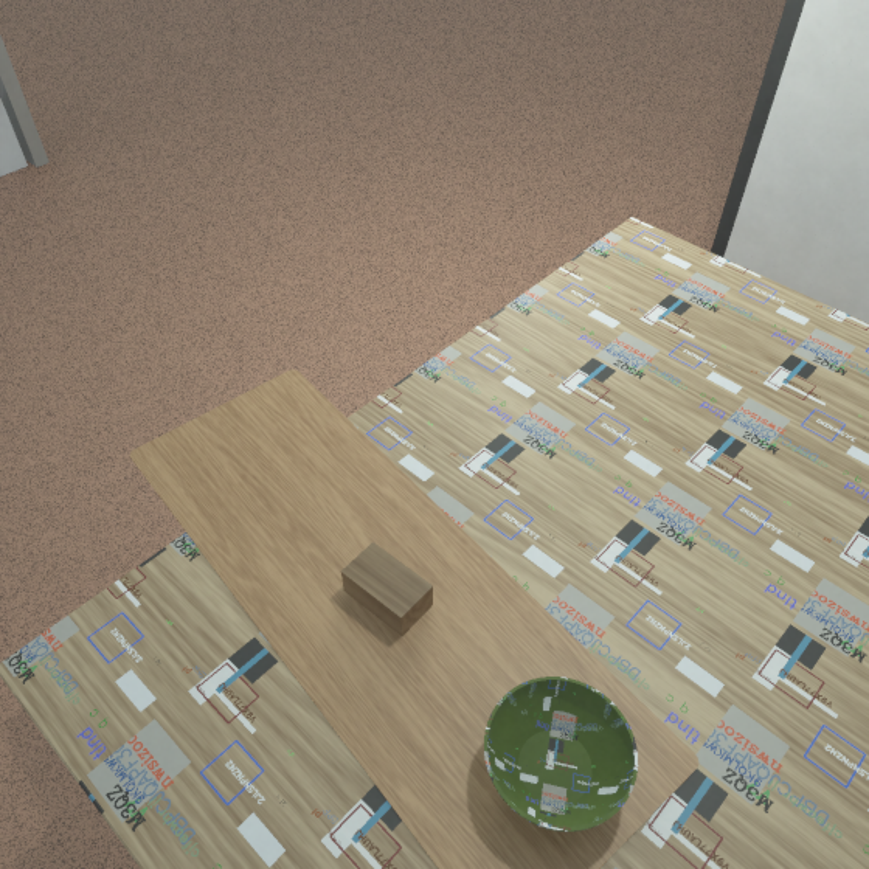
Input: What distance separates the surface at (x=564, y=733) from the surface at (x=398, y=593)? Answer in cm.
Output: 20.7
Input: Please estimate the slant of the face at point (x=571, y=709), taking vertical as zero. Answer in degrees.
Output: 42
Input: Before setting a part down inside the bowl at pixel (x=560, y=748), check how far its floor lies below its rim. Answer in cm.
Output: 4.2
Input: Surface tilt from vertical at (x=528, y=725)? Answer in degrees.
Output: 49
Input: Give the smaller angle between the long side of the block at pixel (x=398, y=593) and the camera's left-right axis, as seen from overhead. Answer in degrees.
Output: 40
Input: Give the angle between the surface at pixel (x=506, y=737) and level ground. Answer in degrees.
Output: 47
